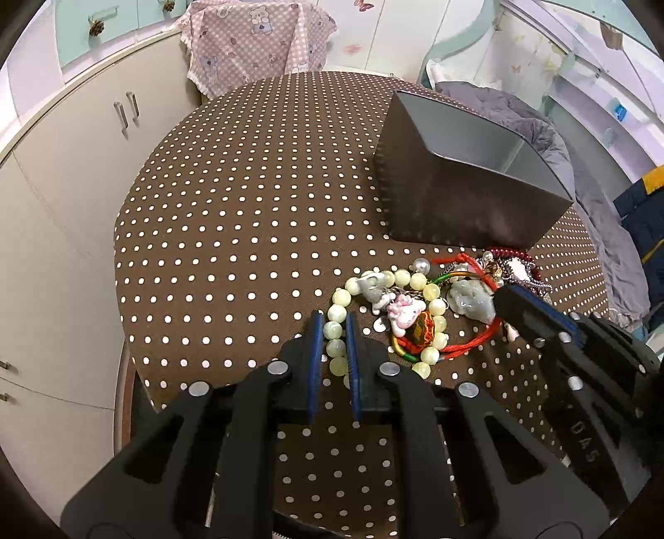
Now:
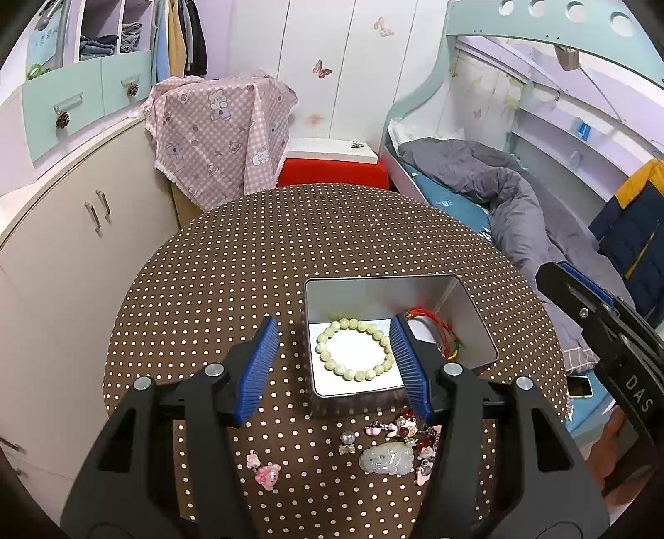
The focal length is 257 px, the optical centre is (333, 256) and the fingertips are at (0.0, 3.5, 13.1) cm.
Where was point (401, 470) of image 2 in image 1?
[487, 316]
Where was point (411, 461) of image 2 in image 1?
[496, 308]
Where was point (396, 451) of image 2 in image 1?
[479, 292]
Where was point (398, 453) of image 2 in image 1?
[480, 294]
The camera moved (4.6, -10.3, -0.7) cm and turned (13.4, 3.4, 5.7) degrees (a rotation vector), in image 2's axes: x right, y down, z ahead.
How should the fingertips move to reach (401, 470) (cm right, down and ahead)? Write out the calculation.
Match in image 1: (487, 316)
Lens distortion: too large to triangulate
Estimated depth ≈ 14.0 cm
Right of the camera ≈ 5.2 cm
Down from the camera ≈ 16.4 cm
From the fingertips = (right, down, depth) − fingertips = (5.2, 16.4, 14.0) − (0.0, 3.5, 13.1) = (5.2, 12.9, 0.9) cm
Would closing now pinch that exact spot? no
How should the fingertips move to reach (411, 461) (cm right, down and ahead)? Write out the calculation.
Match in image 1: (496, 308)
Lens distortion: too large to triangulate
Estimated depth ≈ 14.5 cm
Right of the camera ≈ 6.0 cm
Down from the camera ≈ 15.9 cm
From the fingertips = (right, down, depth) − fingertips = (6.0, 15.9, 14.5) − (0.0, 3.5, 13.1) = (6.0, 12.4, 1.4) cm
Would closing now pinch that exact spot? no
